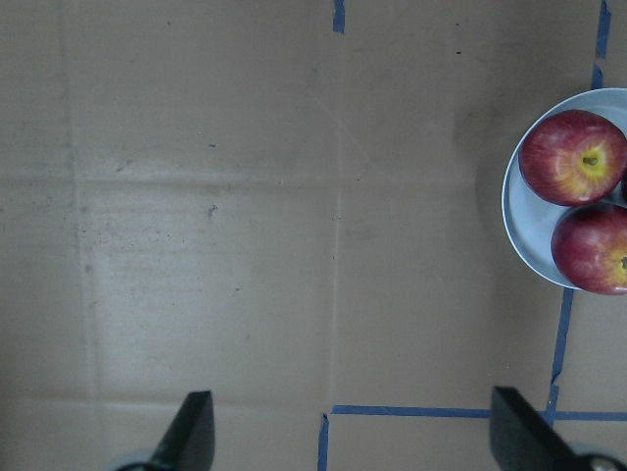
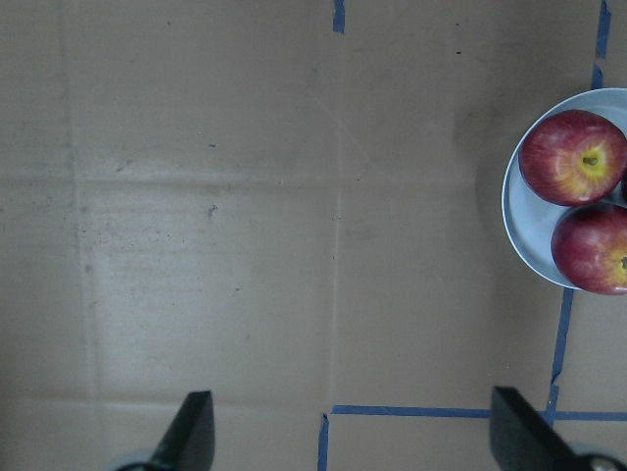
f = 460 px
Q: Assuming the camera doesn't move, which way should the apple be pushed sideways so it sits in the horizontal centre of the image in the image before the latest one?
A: Left.
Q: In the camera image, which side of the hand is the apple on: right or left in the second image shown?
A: Right.
